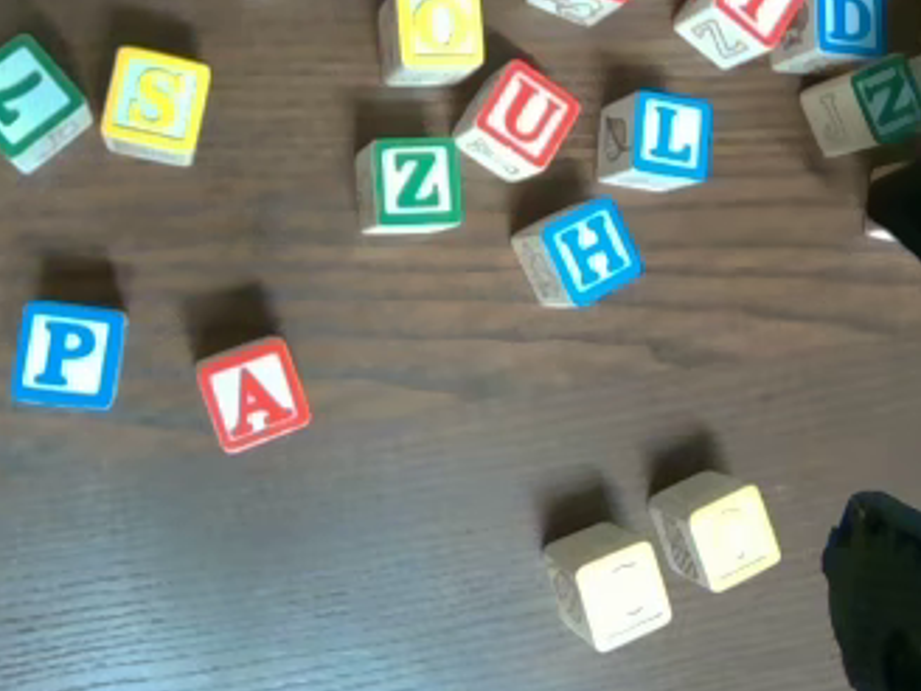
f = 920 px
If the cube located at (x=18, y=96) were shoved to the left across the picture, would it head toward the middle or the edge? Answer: the edge
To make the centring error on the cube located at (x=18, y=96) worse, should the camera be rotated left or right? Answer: right
